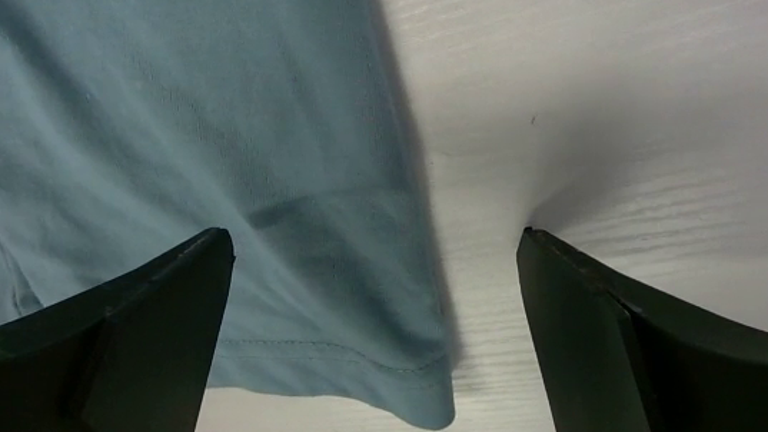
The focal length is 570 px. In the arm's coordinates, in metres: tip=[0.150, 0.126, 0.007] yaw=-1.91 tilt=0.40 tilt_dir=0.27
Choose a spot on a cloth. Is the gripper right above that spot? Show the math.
Cloth: pixel (156, 66)
Spot straight below the gripper: (377, 230)
Error right in the image ~ -0.057 m
Error up in the image ~ 0.044 m
Image right, in the arm's axes = (cos(yaw), sin(yaw)) = (cos(-1.91), sin(-1.91)) = (-0.333, -0.943)
Image up, in the arm's axes = (-sin(yaw), cos(yaw)) = (0.943, -0.333)
Move = error right * image right + error up * image up = -0.057 * (-0.333, -0.943) + 0.044 * (0.943, -0.333) = (0.060, 0.039) m
Goal = tip + move = (0.150, 0.126) + (0.060, 0.039) = (0.210, 0.165) m
Distance to move = sqrt(0.060**2 + 0.039**2) = 0.072 m
Lined up (within 0.02 m)? 0.072 >= 0.02, so no
